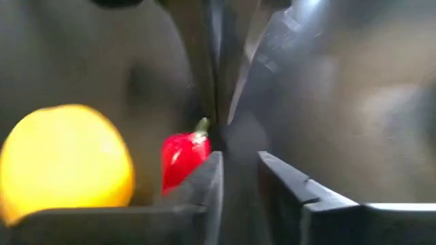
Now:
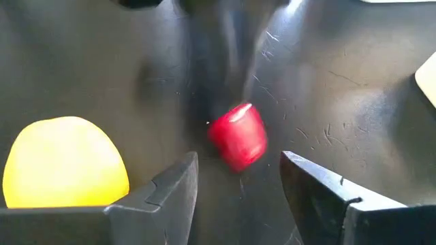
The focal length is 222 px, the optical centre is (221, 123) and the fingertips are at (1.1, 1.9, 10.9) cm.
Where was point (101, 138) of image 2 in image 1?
[105, 130]
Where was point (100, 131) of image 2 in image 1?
[104, 121]
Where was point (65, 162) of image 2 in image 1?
[62, 154]
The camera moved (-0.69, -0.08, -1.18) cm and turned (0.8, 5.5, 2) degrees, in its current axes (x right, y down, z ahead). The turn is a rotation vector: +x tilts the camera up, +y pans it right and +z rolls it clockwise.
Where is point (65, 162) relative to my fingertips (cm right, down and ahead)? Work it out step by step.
Match in image 1: (62, 154)
Lens distortion: small
Without the rotation = (62, 154) rotated by (-0.8, -5.5, -2) degrees = (28, 166)
Shift in x = 28 − 65 = -37 px
Pixels from centre = 28 − 221 = -193 px
Depth = (focal length × move right − pixels from centre × move ahead) ÷ shift = (222 × (-0.69) − (-193) × (-1.18)) ÷ (-37) = (-153.18 − 227.74) ÷ (-37) = -380.92 ÷ (-37) = 10.3 cm
Right of the camera ≈ -7.4 cm
Down from the camera ≈ 1.9 cm
Offset = (right, down, depth) − fingertips = (-7.4, 1.9, 10.3) − (1.1, 1.9, 10.9) = (-8.5, 0.0, -0.6) cm
Is that point where the fingertips would close? no
